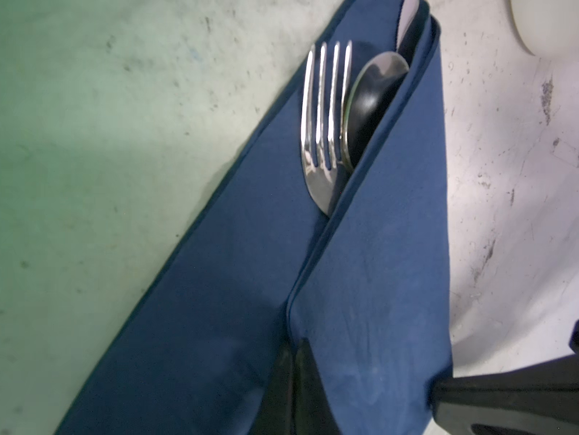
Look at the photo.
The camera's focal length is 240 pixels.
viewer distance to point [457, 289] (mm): 145
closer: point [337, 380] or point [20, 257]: point [20, 257]
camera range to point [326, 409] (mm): 63
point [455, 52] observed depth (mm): 124
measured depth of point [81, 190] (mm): 72
